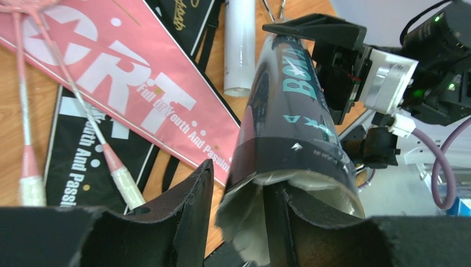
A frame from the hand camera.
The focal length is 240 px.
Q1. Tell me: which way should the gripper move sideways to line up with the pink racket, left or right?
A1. left

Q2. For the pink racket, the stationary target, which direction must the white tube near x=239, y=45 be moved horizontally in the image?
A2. left

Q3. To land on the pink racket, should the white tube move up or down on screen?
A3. down

